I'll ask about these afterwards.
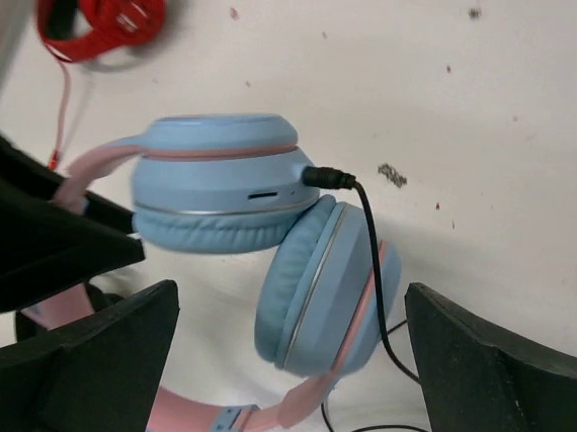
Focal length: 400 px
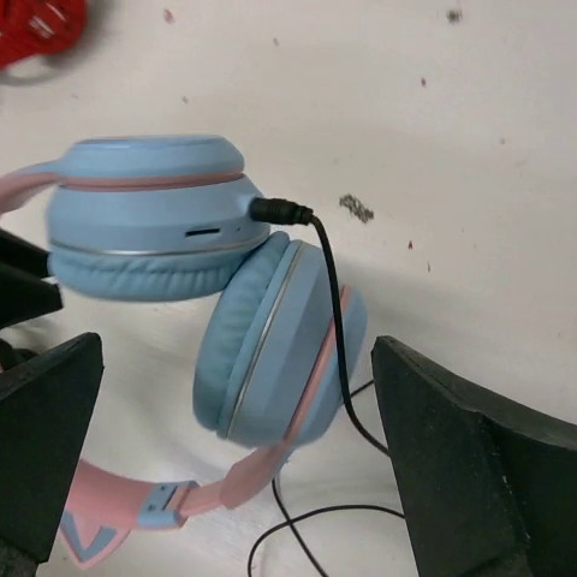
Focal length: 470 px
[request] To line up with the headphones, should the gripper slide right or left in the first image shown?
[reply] left
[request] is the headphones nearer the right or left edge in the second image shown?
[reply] left
